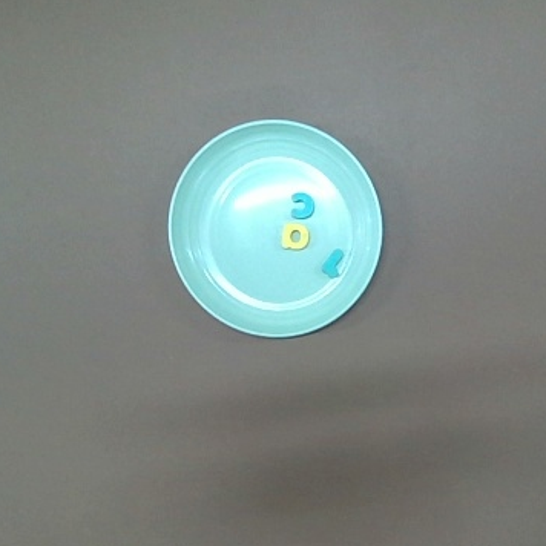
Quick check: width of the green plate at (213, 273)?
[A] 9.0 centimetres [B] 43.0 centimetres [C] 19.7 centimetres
[C]
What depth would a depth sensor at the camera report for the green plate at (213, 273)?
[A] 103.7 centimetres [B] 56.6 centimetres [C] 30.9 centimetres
[B]
